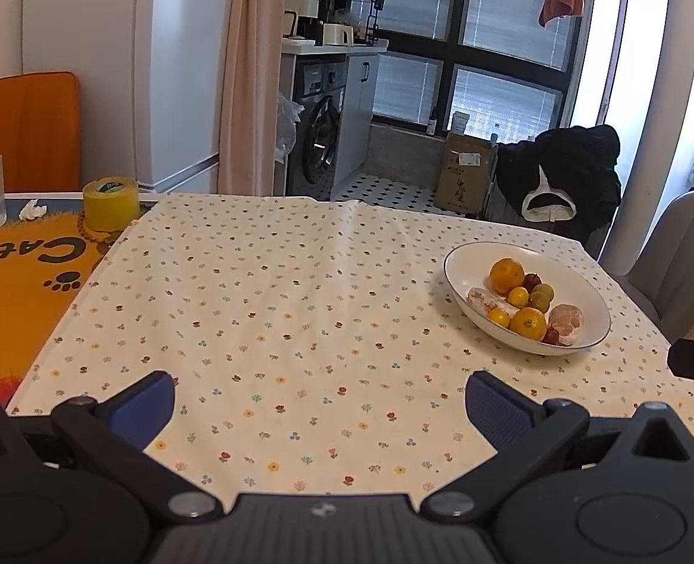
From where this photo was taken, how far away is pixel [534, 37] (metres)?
Pixel [534, 37] sits about 2.32 meters away.
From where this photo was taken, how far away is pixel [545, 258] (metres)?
Pixel [545, 258] sits about 0.54 meters away.
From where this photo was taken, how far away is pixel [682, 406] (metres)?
Pixel [682, 406] sits about 0.37 meters away.
